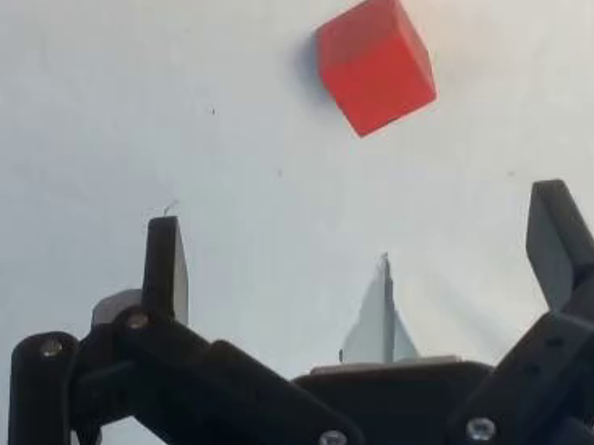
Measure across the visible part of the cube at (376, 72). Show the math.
True size ≈ 6.6 cm
Opposite edges: (344, 12), (401, 117)
Size in the image = √((401 − 344)² + (117 − 12)²) = 119 px
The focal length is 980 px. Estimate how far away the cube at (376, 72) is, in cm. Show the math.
Depth = focal length × true size / size in the image = 980 × 6.6 / 119 = 54.4 cm
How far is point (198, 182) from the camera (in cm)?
64.8
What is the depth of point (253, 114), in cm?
60.7
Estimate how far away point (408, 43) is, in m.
0.517
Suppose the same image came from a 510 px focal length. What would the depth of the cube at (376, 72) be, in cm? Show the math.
Depth = focal length × true size / size in the image = 510 × 6.6 / 119 = 28.3 cm
